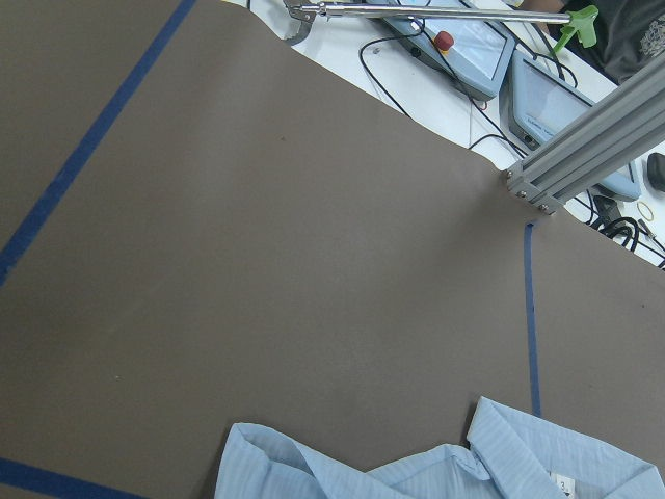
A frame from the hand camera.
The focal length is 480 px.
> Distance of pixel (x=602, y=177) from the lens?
19.2 inches
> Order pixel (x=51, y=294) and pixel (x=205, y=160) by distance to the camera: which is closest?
Pixel (x=51, y=294)
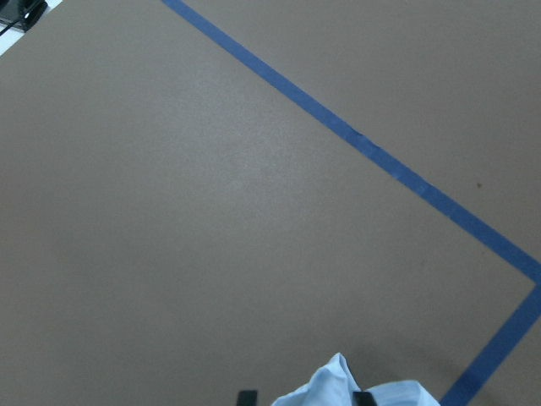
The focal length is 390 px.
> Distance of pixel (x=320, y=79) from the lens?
10.3 inches
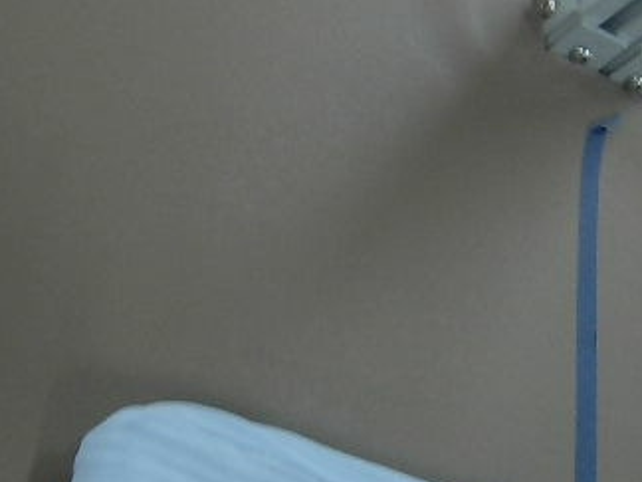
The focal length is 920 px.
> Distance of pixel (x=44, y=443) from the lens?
10.0 inches
